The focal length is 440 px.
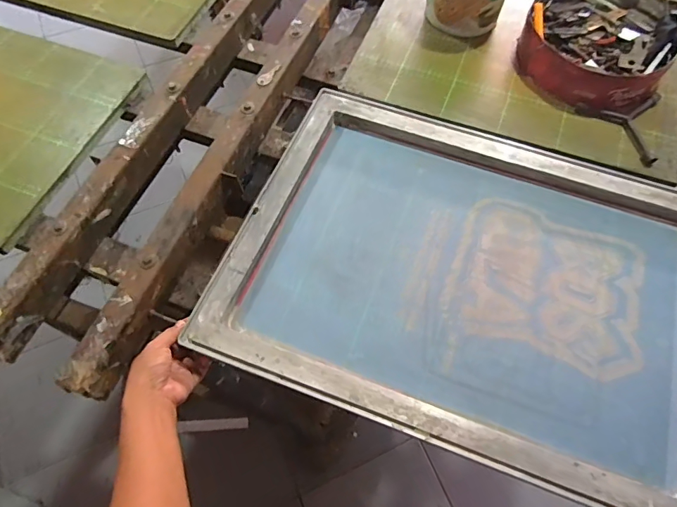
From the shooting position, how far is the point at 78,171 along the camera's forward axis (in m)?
0.747

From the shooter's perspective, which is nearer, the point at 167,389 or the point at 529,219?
the point at 167,389

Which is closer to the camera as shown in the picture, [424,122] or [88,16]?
[424,122]

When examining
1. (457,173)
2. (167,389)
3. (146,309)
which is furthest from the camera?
(457,173)

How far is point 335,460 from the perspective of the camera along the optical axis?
4.266 ft

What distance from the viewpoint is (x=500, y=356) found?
22.17 inches

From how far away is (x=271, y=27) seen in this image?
3.641ft

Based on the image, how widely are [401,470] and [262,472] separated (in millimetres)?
413

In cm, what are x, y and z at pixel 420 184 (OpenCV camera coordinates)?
(13.0, -10.7, 68.8)

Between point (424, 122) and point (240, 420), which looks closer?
point (424, 122)

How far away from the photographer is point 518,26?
2.830ft

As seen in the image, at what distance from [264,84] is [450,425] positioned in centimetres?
60.5

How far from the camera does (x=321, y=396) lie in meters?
0.537

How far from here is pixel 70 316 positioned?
0.667 m

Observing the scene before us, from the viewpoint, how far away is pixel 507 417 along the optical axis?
1.761 feet

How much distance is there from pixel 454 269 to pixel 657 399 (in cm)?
30.3

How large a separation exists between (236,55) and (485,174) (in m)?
0.523

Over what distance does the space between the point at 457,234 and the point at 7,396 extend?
154.5 cm

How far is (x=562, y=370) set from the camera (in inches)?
21.65

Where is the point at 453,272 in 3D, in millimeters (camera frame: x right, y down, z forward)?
(166, 28, 622)

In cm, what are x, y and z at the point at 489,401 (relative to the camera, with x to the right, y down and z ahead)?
(19.2, 18.8, 54.4)

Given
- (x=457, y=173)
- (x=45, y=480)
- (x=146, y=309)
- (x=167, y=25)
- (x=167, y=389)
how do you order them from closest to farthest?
(x=167, y=389)
(x=146, y=309)
(x=457, y=173)
(x=167, y=25)
(x=45, y=480)

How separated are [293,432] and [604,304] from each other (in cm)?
99.1
